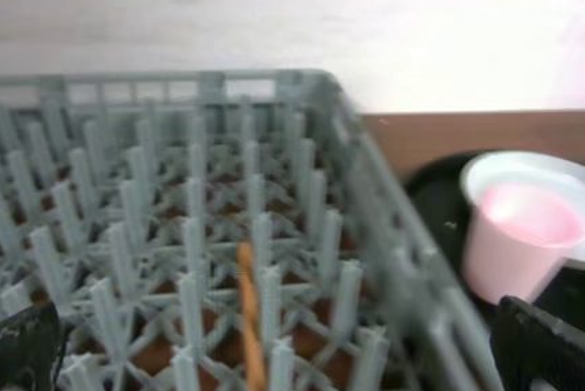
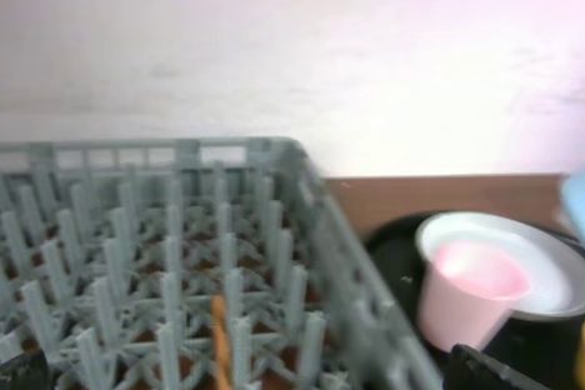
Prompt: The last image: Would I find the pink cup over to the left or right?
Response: right

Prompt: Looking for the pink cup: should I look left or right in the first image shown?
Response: right

